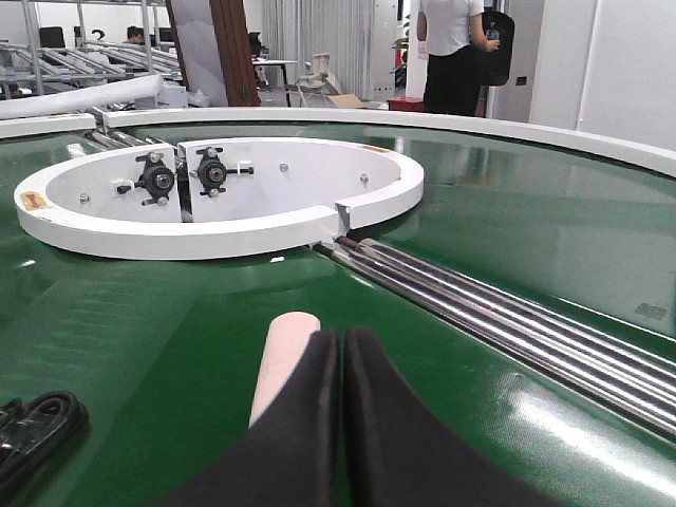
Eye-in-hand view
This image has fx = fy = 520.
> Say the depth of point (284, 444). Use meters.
0.077
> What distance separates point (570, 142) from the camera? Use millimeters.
1244
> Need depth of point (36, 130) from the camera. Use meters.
1.349
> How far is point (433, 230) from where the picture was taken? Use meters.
0.732
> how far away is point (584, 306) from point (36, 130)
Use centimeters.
135.5
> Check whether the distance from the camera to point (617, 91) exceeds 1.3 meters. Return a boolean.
True
